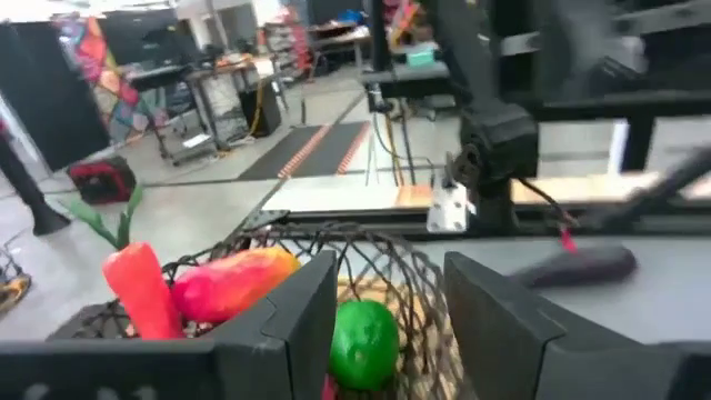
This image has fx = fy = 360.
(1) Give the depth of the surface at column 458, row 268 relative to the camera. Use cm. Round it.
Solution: 9 centimetres
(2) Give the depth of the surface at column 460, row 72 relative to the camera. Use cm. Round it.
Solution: 42 centimetres
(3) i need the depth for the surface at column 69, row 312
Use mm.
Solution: 1921 millimetres
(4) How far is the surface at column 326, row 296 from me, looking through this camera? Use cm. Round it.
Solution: 8 centimetres
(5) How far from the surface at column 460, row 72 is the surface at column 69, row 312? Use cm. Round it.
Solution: 237 centimetres
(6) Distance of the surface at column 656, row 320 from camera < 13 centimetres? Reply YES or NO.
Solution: NO
